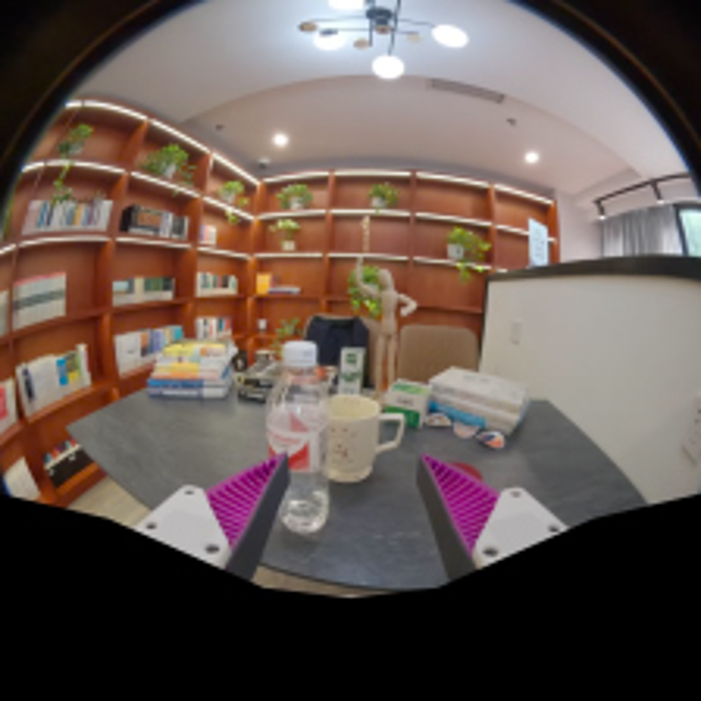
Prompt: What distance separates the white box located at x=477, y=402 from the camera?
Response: About 0.55 metres

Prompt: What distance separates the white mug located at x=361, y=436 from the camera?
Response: About 0.35 metres

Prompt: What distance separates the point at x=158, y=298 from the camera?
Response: About 1.73 metres

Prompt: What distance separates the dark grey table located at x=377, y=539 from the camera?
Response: About 0.26 metres

